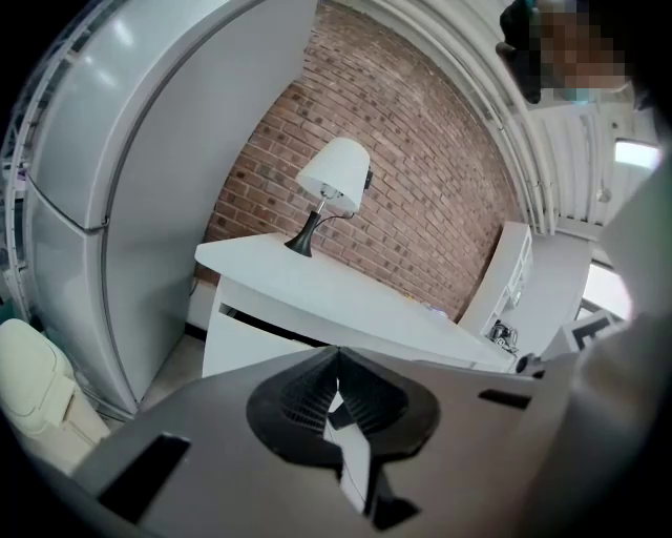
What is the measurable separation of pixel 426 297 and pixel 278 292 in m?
1.296

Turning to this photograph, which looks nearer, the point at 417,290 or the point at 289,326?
the point at 289,326

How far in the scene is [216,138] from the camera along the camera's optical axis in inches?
13.39

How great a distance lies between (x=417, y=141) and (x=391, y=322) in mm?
1110

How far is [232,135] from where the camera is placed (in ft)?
1.339

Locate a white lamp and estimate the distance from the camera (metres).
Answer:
[334,184], 0.378 metres

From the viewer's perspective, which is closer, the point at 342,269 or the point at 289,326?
the point at 289,326

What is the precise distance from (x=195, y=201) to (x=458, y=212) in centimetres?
158.0

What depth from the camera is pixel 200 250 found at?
0.160 metres

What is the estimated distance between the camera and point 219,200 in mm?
621

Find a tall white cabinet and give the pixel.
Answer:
(117, 201)

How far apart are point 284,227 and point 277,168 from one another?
11.29 inches

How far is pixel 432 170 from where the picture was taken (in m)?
0.876

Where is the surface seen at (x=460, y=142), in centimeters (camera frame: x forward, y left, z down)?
(87.0, -97.4, -99.0)

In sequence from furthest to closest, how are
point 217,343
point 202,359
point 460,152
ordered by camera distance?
point 460,152
point 202,359
point 217,343

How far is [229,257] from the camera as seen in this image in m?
0.194

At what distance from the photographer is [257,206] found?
2.243 ft

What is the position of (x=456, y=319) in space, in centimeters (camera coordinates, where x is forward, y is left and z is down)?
(145.2, -129.7, 57.3)

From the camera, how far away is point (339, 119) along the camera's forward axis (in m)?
0.652
